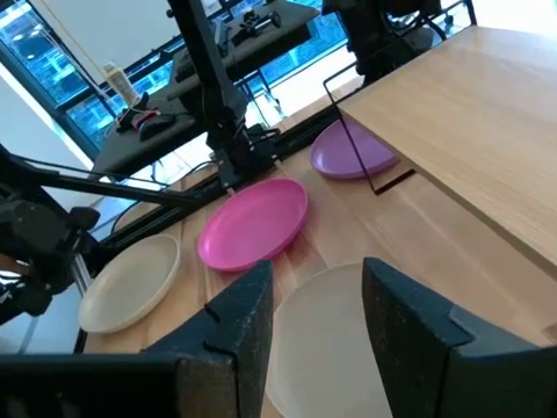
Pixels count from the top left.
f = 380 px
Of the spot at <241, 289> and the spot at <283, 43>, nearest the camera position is the spot at <241, 289>.
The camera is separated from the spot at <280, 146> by 0.775 m.
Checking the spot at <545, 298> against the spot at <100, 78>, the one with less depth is the spot at <545, 298>.
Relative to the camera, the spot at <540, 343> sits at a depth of 0.308 m.
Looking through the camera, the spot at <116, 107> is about 3.249 m away.
